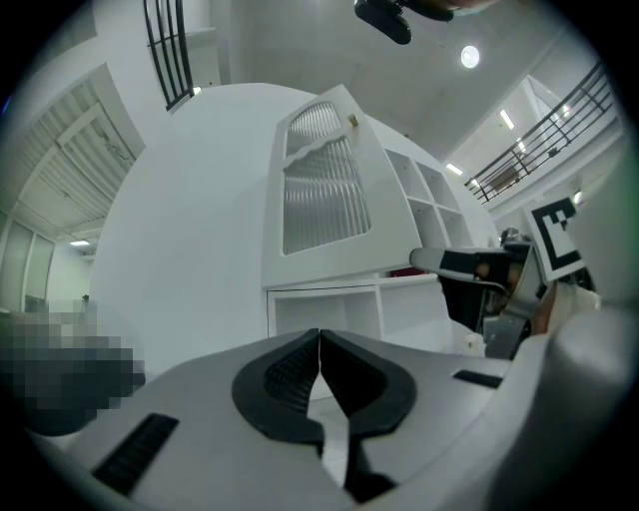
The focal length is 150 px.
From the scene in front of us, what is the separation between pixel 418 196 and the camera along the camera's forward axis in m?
0.650

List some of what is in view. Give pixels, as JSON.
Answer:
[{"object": "door", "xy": [319, 199]}]

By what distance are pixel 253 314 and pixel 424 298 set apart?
84.3 cm

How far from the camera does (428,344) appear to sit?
63.1 centimetres

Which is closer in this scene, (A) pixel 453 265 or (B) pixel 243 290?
(A) pixel 453 265

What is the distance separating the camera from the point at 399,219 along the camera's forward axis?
19.5 cm

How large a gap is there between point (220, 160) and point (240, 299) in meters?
0.787

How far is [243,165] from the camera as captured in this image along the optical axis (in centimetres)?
71.2

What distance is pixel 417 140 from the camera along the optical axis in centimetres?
362.4

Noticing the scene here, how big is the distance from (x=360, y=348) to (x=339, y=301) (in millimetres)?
530

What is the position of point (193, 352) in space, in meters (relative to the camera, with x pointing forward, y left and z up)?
(0.409, 0.471, -0.371)

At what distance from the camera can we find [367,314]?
417 millimetres

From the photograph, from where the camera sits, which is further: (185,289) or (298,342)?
(185,289)

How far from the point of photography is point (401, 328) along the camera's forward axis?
624mm

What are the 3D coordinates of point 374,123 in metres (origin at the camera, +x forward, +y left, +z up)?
(1.295, -0.626, 1.461)

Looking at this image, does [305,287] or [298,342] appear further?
[305,287]

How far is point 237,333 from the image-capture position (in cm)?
47.5

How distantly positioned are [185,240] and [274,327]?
582 millimetres
